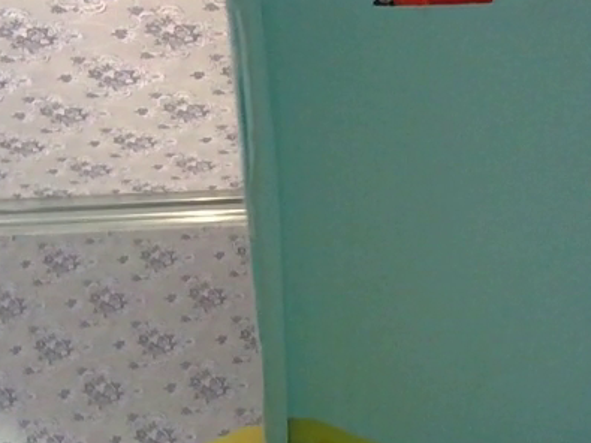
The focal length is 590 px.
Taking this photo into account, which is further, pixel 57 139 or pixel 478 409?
pixel 57 139

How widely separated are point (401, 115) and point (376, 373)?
2.46 inches

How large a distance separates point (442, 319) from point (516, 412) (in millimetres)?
35

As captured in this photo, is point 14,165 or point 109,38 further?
point 14,165

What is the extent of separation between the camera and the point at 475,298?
14.5 centimetres

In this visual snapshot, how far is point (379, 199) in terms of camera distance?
13.9 centimetres

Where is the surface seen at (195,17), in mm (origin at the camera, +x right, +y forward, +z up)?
(-88, 513, 179)

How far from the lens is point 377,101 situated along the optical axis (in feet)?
0.441

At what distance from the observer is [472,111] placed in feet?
0.445

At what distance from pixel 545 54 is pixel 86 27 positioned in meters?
0.470

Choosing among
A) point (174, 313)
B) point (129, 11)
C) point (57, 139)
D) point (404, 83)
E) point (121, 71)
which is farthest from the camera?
point (174, 313)

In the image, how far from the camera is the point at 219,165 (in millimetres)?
741

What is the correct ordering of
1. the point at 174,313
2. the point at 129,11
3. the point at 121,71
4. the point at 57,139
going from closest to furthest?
the point at 129,11
the point at 121,71
the point at 57,139
the point at 174,313

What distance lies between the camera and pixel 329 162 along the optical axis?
136mm

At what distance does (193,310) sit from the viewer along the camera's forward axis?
2.483 ft

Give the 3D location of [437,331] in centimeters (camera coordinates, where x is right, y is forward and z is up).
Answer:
(3.5, 14.6, -2.7)

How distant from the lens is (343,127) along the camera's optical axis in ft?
0.442

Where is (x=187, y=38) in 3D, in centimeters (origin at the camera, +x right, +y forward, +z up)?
(-9.9, 53.5, 16.8)

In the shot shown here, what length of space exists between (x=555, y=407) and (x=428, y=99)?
3.55 inches

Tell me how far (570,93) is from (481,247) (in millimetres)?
41

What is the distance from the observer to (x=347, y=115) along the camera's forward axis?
134mm

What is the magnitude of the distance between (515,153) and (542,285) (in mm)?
34
